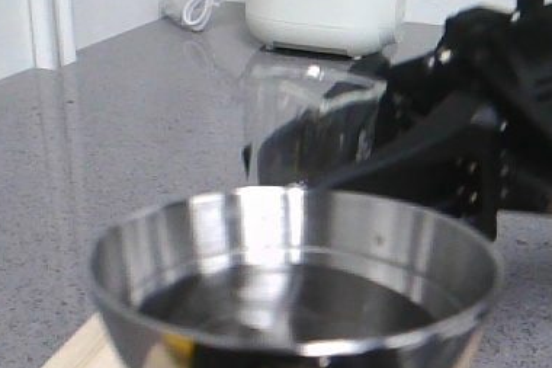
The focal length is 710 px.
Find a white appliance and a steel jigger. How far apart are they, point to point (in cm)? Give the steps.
White appliance: at (318, 6), depth ≈ 92.3 cm
Steel jigger: at (292, 326), depth ≈ 10.1 cm
Offset across the image ≈ 36.2 cm
Depth offset = 92.3 - 10.1 = 82.2 cm
Total distance = sqrt(offset across the image^2 + depth offset^2) = sqrt(36.2^2 + 82.2^2) = 89.8 cm
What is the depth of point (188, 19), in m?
1.06
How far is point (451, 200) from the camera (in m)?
0.27
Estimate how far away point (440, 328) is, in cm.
6.6
